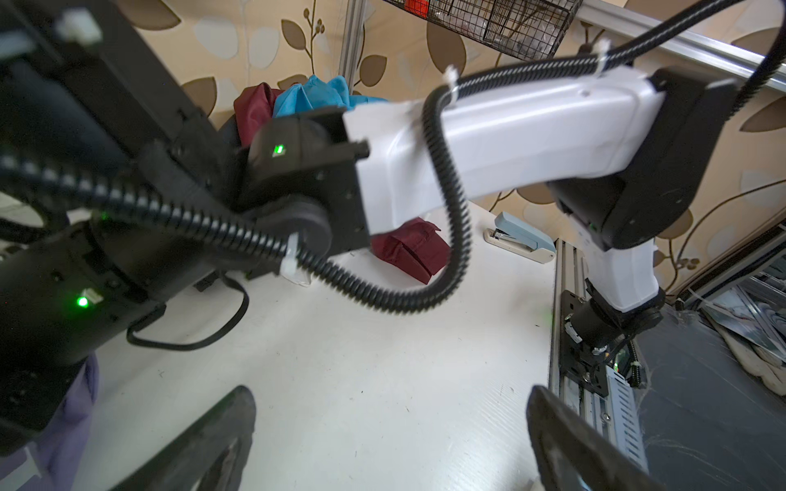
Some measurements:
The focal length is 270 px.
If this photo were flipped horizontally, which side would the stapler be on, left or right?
left
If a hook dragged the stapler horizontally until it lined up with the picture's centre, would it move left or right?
left
